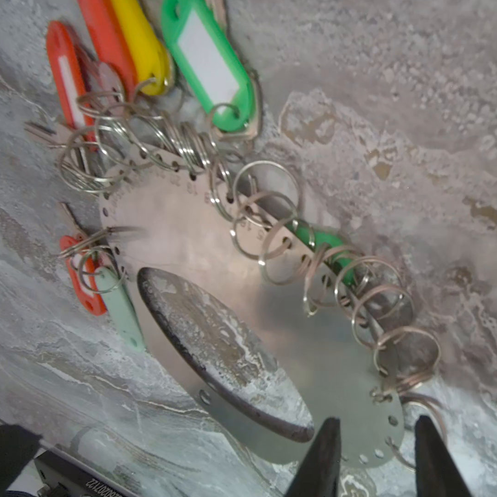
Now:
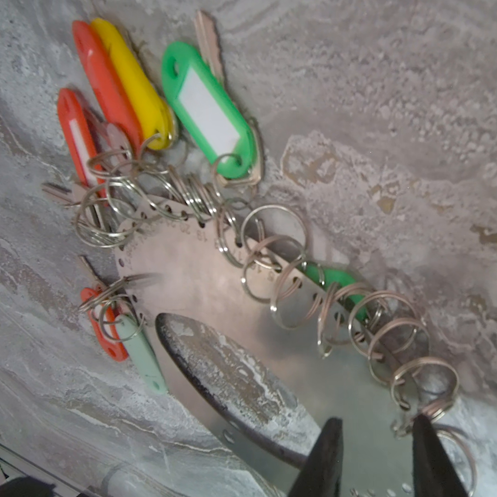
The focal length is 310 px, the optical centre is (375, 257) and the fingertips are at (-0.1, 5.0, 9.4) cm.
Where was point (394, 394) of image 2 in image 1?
[376, 360]
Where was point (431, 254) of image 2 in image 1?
[422, 223]
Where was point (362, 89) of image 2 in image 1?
[367, 50]
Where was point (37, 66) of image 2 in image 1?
out of view
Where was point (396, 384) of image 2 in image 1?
[378, 349]
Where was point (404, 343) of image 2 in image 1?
[389, 310]
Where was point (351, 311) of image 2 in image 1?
[339, 274]
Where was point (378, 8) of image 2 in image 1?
out of view
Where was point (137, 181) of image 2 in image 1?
[128, 125]
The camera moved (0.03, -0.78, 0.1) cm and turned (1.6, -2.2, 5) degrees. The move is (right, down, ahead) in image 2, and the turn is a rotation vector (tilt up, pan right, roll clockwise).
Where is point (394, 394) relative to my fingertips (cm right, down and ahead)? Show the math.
Same point in image 1: (376, 360)
Lens distortion: small
With the camera's turn undone = (376, 360) rotated by (-1.6, 2.2, -5) degrees = (397, 369)
Shift in y = 369 - 394 = -25 px
Pixels from centre = 369 - 257 = 112 px
Depth = (focal length * move down - pixels from centre * move ahead) / shift = (310 * (-0.78) - 112 * 0.1) / (-25) = (-241.8 - 11.2) / (-25) = -253 / (-25) = 10.1 cm
Right of the camera: about 0.6 cm
Down from the camera: about 4.2 cm
Offset = (right, down, depth) - fingertips = (0.6, 4.2, 10.1) - (-0.1, 5.0, 9.4) = (0.7, -0.8, 0.7) cm
Would closing now pinch that exact spot? maybe
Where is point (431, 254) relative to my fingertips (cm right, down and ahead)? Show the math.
Same point in image 1: (422, 223)
Lens distortion: small, but non-square pixels can throw off triangulation
Estimated depth: about 9.7 cm
Right of the camera = (x - centre x) * depth / focal length = (431 - 375) * 9.7 / 310 = 1.8 cm
Down from the camera = (y - centre y) * depth / focal length = (254 - 257) * 9.7 / 310 = -0.1 cm
Offset = (right, down, depth) - fingertips = (1.8, -0.1, 9.7) - (-0.1, 5.0, 9.4) = (1.9, -5.1, 0.3) cm
Would closing now pinch that exact spot? no
